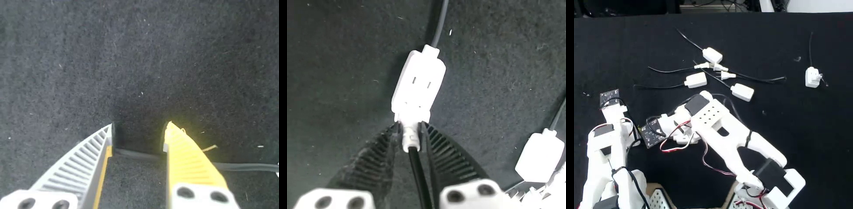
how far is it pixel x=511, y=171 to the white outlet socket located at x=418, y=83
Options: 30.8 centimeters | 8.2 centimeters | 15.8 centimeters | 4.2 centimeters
15.8 centimeters
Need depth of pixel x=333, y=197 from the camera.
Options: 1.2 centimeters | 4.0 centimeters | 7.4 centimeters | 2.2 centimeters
7.4 centimeters
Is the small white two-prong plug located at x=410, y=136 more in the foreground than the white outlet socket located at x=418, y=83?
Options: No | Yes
Yes
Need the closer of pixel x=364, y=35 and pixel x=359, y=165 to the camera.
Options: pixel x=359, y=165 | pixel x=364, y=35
pixel x=359, y=165
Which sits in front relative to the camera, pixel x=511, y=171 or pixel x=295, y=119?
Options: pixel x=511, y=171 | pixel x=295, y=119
pixel x=295, y=119
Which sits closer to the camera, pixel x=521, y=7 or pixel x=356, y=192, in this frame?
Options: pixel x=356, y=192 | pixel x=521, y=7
pixel x=356, y=192
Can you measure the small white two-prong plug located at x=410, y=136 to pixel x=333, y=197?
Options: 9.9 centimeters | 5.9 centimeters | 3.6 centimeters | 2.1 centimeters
5.9 centimeters
